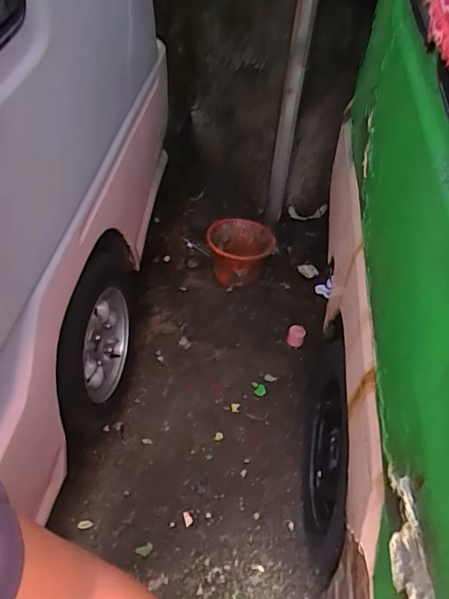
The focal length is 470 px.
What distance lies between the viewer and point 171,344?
1.65 metres

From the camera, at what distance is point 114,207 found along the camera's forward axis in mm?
1150

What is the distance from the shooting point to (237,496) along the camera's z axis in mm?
1321

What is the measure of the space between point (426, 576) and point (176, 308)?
4.469ft

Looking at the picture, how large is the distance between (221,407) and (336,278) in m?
0.59

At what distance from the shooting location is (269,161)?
201.4 centimetres

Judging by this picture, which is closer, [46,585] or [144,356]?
[46,585]

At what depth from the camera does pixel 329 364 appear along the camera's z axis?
1.28 metres

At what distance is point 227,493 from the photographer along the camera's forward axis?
1.33m

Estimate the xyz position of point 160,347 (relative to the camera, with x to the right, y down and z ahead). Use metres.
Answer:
(-0.223, 0.168, 1.638)

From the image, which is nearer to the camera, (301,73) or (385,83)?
(385,83)

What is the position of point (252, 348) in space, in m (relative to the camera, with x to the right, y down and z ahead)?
(0.100, 0.174, 1.670)

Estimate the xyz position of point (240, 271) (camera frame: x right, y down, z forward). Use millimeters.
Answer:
(60, -104, 1749)

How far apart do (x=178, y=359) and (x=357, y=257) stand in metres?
0.84

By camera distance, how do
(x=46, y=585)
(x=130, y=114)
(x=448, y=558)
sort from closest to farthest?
(x=46, y=585) → (x=448, y=558) → (x=130, y=114)

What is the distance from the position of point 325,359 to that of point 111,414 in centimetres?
60.3

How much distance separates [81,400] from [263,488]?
0.57 m

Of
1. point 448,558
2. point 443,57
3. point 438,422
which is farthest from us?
point 443,57

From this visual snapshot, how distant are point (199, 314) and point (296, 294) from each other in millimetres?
394

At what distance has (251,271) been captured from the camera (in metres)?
1.85

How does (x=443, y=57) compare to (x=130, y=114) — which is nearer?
(x=443, y=57)

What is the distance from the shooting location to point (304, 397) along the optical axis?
1548 millimetres

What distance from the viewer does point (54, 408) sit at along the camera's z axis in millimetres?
1022
